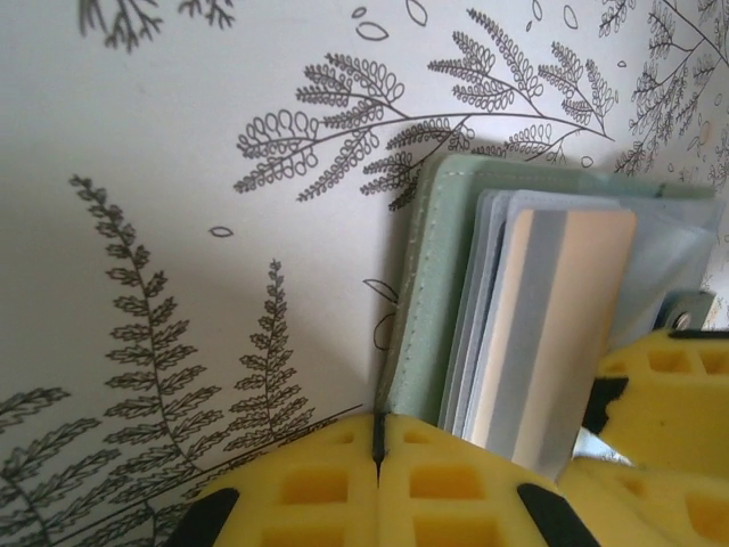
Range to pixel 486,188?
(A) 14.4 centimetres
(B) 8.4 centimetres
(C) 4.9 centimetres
B

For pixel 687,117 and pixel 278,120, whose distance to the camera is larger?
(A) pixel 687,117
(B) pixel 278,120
A

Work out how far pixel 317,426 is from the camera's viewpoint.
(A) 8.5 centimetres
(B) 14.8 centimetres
A

